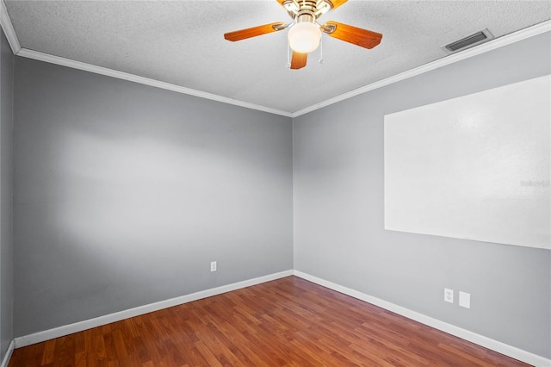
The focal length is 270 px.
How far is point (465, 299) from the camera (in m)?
2.41
